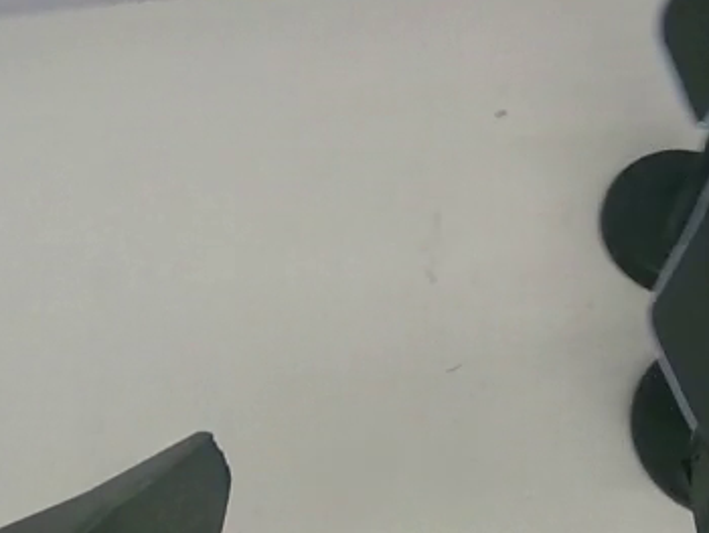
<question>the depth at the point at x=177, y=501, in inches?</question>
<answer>4.9 inches.</answer>
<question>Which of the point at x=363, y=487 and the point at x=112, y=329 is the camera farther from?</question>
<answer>The point at x=112, y=329.</answer>
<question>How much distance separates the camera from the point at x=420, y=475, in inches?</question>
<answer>17.8 inches.</answer>
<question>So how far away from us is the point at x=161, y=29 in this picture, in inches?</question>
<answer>26.0 inches.</answer>
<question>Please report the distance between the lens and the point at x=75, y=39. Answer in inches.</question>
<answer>26.2 inches.</answer>
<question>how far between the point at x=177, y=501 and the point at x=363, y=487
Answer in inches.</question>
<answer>13.4 inches.</answer>
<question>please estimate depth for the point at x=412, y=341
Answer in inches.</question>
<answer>19.5 inches.</answer>
